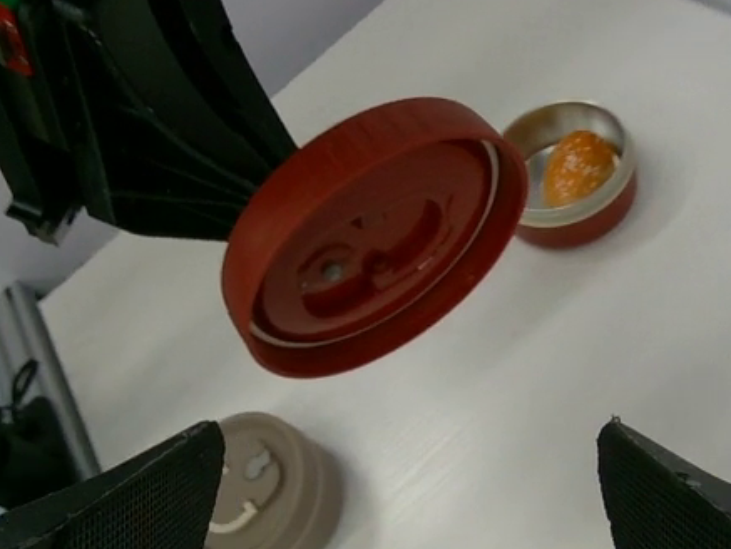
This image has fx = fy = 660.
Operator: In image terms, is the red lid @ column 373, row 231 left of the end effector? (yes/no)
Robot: yes
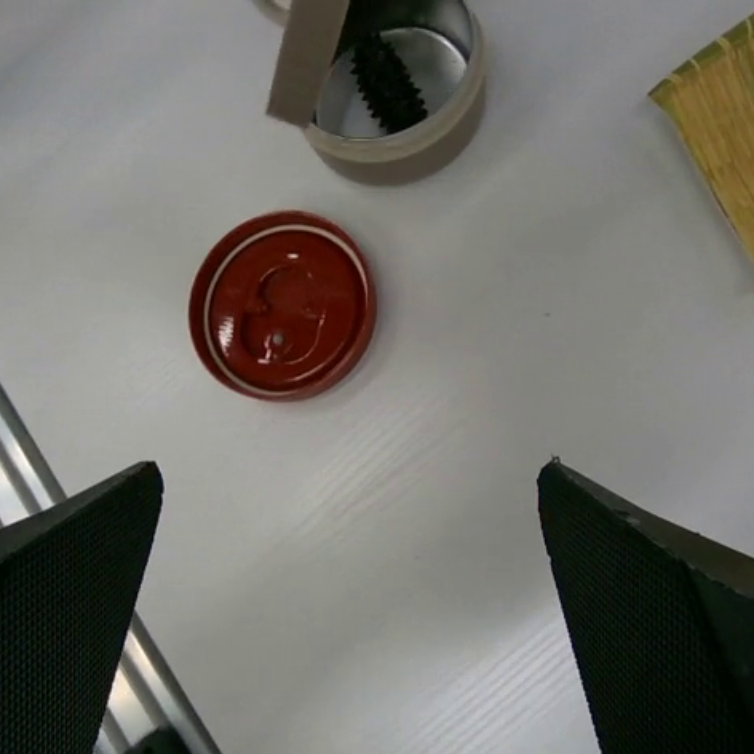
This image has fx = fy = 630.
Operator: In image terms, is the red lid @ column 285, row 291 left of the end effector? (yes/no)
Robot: yes
